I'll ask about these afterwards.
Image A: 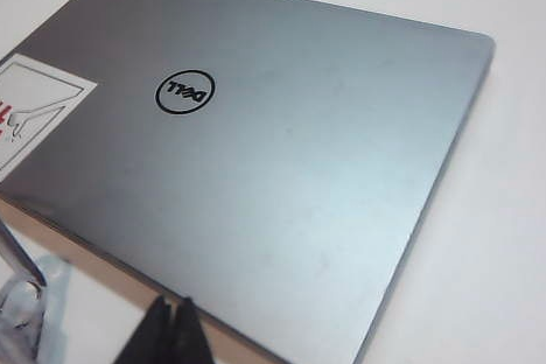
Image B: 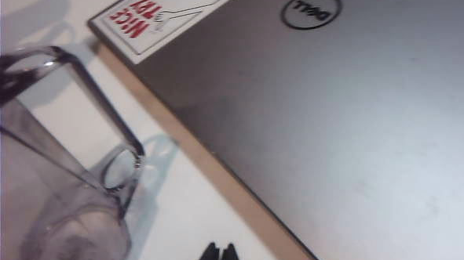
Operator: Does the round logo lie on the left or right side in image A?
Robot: Left.
